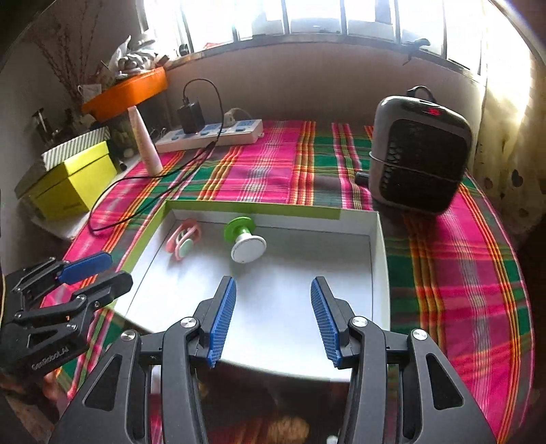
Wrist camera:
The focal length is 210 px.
<question>Any idea how far point 303,49 is from point 183,112?
A: 20 inches
B: 13 inches
C: 31 inches</question>
<answer>B</answer>
<question>please estimate depth for point 229,237
A: 8 inches
B: 6 inches</question>
<answer>A</answer>
<question>Point 275,108 and point 129,79: distance?
A: 8 inches
B: 16 inches
C: 30 inches</question>
<answer>B</answer>
<question>How far is point 129,79 from where the picture was taken?
A: 13 inches
B: 8 inches</question>
<answer>A</answer>
<question>Are the camera and point 275,108 separated by more than 38 inches?
A: No
B: Yes</question>
<answer>A</answer>
<question>how far away is point 229,237 from point 392,153
A: 19 inches
B: 31 inches
C: 7 inches
D: 12 inches</question>
<answer>C</answer>
<question>Check: point 392,153 nearer than 10 inches to camera?
A: No
B: Yes</question>
<answer>B</answer>
<question>Need depth of point 285,103 from the camera.
A: 39 inches
B: 19 inches</question>
<answer>B</answer>
